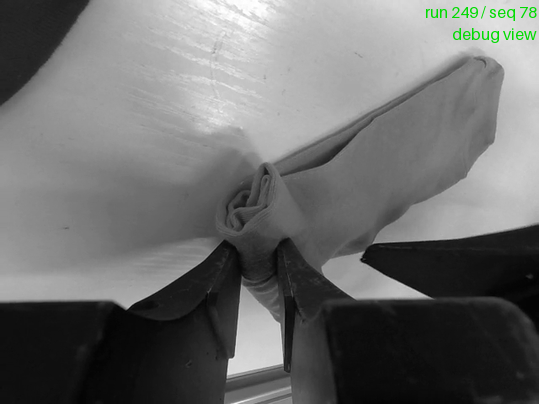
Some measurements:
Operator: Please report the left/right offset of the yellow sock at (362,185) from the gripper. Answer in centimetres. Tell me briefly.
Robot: Maybe 5.3 centimeters to the right.
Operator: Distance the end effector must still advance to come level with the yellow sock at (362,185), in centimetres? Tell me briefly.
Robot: Approximately 3.4 centimeters.
